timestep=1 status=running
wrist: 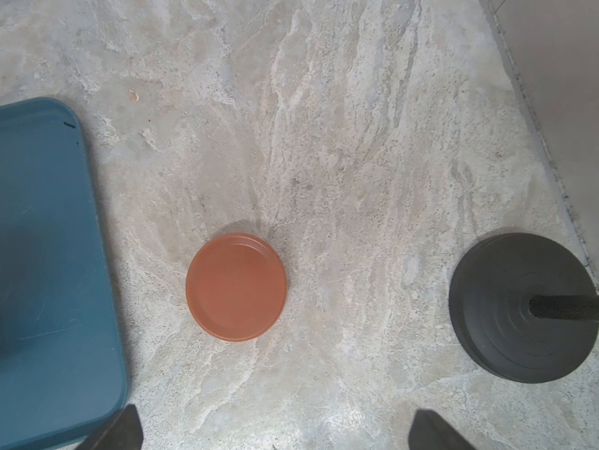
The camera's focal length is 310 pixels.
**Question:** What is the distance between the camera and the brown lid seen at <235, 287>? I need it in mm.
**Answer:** 249 millimetres

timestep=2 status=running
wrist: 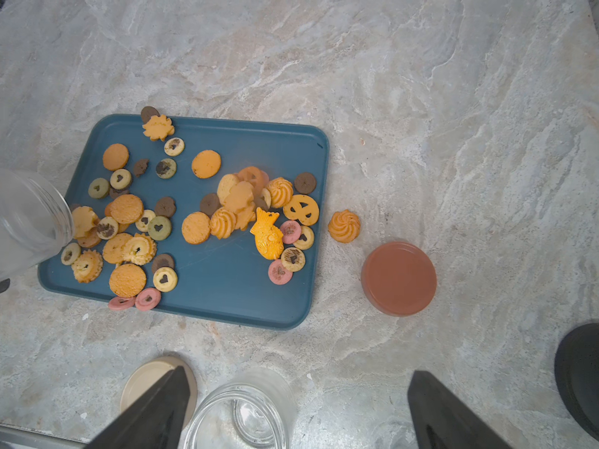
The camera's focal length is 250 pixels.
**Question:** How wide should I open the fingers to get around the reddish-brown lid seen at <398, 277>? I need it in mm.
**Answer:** 86 millimetres

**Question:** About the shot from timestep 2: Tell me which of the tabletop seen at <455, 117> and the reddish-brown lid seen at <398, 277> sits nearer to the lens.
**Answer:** the reddish-brown lid

